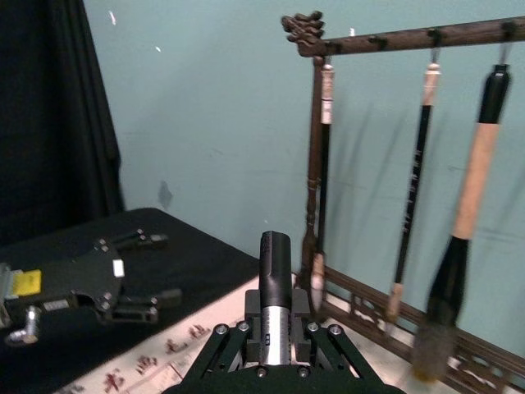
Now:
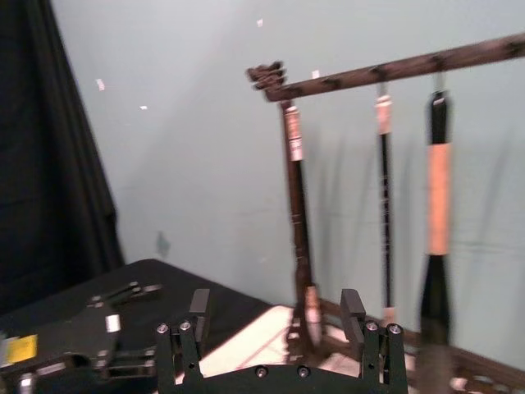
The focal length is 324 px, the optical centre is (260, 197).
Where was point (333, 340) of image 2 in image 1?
[332, 307]
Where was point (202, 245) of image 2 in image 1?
[205, 200]
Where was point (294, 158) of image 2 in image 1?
[322, 120]
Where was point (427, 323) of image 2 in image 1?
[437, 304]
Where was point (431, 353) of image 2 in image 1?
[436, 332]
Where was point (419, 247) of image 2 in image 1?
[432, 228]
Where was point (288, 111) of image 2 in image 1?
[324, 68]
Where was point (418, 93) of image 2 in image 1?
[463, 66]
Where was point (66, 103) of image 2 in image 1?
[73, 34]
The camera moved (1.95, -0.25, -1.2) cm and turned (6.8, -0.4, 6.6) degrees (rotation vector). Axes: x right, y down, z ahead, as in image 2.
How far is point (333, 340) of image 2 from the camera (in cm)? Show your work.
In image 1: (332, 307)
Lens distortion: small
With the camera's turn undone = (332, 307) rotated by (-6.8, 0.4, -6.6) degrees = (353, 342)
Parallax in x = 353 - 333 = 20 px
Pixels from centre = 353 - 260 = 93 px
Depth = (focal length * move right - pixels from centre * move ahead) / parallax = (324 * 1.95 - 93 * (-1.2)) / 20 = (631.8 - (-111.6)) / 20 = 743.4 / 20 = 37.2 cm
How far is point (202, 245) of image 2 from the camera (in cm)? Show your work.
In image 1: (205, 200)
Lens distortion: small
With the camera's turn undone = (205, 200) rotated by (-6.8, 0.4, -6.6) degrees = (210, 245)
Parallax in x = 210 - 202 = 8 px, too small to triangulate
Depth ~ 67.4 cm
